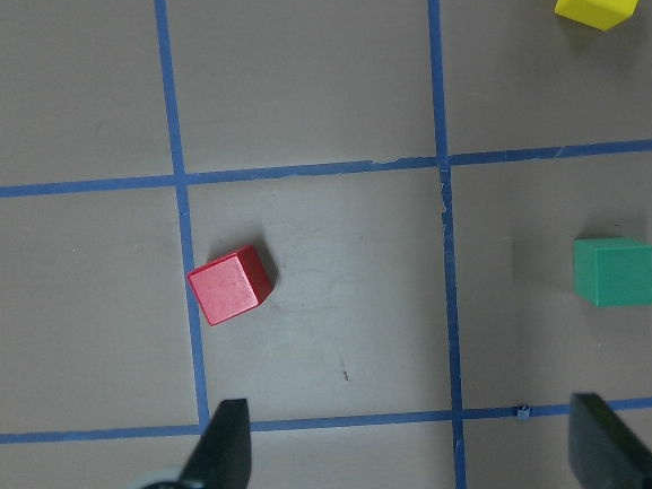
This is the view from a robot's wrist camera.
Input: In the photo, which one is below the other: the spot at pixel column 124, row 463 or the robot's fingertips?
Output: The spot at pixel column 124, row 463
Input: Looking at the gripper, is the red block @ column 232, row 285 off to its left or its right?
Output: left
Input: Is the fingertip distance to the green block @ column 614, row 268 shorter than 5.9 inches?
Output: No
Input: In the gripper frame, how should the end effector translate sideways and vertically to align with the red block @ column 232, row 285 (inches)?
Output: left: 4.9, down: 1.1
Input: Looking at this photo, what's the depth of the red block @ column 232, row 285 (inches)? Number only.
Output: 17.2
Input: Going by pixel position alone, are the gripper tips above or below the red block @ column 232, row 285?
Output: Below
